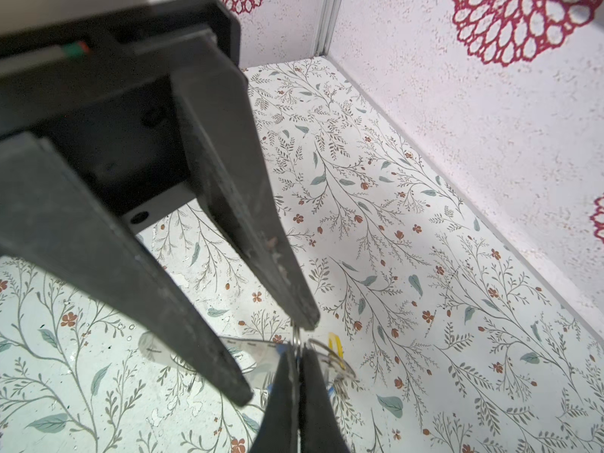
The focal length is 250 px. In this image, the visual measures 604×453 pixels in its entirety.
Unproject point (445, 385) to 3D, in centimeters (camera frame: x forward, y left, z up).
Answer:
(33.2, -18.4, -19.2)

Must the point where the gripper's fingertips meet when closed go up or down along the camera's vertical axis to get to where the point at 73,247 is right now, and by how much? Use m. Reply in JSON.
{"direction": "up", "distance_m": 0.044}

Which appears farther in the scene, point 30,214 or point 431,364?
point 431,364

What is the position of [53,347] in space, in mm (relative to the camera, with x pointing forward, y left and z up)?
(277, 271, -123)

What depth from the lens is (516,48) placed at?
1.305ft

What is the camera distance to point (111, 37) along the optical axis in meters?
0.064

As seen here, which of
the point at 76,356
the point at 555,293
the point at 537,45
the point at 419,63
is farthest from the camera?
the point at 419,63

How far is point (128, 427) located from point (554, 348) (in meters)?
0.567

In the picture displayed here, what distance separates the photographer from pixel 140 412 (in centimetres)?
26.5

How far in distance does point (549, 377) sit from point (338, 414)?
0.313 meters

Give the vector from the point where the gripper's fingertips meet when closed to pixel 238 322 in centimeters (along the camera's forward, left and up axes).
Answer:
(22.8, 7.9, -6.5)

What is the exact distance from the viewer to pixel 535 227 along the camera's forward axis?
0.463 meters

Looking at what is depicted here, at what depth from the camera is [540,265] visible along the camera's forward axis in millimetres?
470

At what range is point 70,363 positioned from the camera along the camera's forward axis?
0.895ft

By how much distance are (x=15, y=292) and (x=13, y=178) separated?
1.252ft

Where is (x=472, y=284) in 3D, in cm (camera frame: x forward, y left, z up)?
(41.4, -27.5, -8.7)

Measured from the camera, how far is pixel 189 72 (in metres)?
0.064

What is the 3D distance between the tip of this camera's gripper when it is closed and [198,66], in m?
0.096

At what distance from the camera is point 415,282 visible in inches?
15.64

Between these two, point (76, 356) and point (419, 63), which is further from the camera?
point (419, 63)

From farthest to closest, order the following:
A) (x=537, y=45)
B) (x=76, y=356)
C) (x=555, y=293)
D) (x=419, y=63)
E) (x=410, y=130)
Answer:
1. (x=410, y=130)
2. (x=419, y=63)
3. (x=555, y=293)
4. (x=537, y=45)
5. (x=76, y=356)

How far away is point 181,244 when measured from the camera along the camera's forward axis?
359mm

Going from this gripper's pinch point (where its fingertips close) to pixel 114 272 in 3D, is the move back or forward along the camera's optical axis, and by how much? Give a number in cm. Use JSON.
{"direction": "back", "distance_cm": 4.0}

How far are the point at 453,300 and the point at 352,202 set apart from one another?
0.214 metres

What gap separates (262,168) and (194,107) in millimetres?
23

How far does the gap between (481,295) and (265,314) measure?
13.41 inches

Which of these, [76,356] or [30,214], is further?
[76,356]
